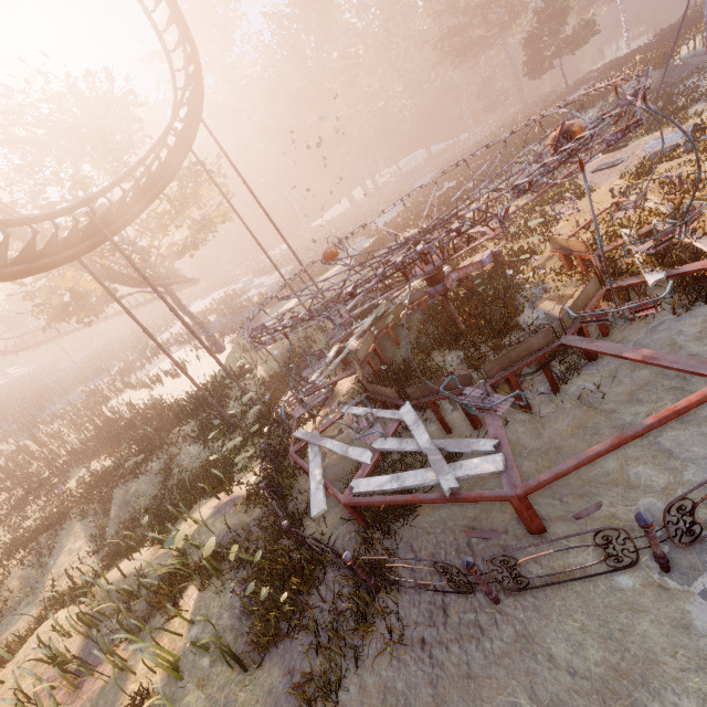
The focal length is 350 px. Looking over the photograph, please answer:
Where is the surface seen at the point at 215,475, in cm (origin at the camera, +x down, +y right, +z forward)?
(422, -475, 1222)

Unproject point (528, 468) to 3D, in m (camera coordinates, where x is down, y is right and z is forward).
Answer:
(2.13, 3.23, 6.52)

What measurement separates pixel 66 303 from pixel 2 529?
12.7 metres

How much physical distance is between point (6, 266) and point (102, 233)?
373 centimetres

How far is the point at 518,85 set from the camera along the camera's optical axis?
51.8 metres

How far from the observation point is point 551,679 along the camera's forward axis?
3.87m

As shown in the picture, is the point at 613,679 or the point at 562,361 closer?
the point at 613,679

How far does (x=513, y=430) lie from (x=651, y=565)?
3.38 meters

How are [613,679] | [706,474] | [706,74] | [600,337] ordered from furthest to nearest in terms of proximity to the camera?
1. [706,74]
2. [600,337]
3. [706,474]
4. [613,679]

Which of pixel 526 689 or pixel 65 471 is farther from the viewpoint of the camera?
pixel 65 471

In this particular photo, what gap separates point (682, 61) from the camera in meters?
21.6

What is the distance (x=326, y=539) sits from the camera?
287 inches

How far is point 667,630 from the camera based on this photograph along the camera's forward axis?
3693mm

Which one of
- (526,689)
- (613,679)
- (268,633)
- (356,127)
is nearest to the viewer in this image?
(613,679)

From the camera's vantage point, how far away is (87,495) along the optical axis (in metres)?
15.7

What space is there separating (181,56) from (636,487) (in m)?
76.5

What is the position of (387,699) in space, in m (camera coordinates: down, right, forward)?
(4.47, 0.43, 4.56)

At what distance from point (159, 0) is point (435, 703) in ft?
84.3

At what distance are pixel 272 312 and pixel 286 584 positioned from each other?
2790 centimetres

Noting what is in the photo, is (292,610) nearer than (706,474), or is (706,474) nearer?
(706,474)

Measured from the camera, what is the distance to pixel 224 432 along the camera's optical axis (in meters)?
15.6

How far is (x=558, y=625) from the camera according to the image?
13.8ft

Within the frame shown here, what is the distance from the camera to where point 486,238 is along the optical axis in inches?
196
